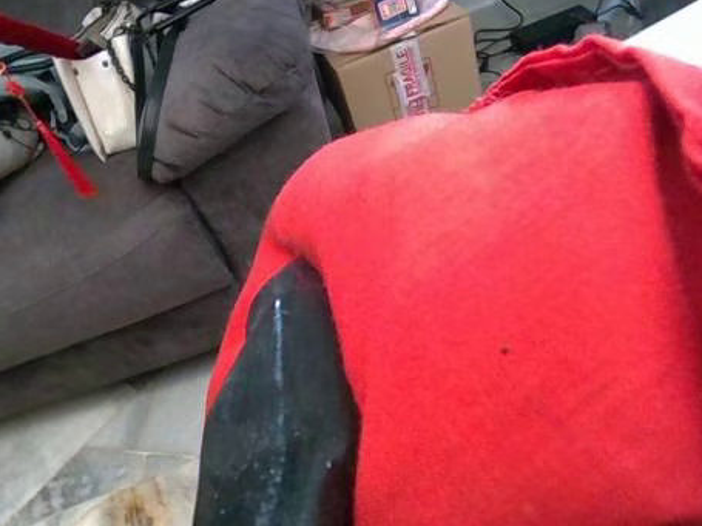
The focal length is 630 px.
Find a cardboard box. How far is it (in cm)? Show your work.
Pixel: (380, 87)
Edges: (337, 103), (472, 50)
Apparent size = √((472 - 337)² + (103 - 50)²) = 145 px
Actual size ≈ 22.6 cm
Depth = focal length · actual size / apparent size = 630 · 22.6 / 145 = 98.2 cm
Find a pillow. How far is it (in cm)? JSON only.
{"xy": [243, 60], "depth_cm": 77.9}
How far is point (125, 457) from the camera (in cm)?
110.4
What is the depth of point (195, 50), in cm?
83.3
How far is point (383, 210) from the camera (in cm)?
6.4
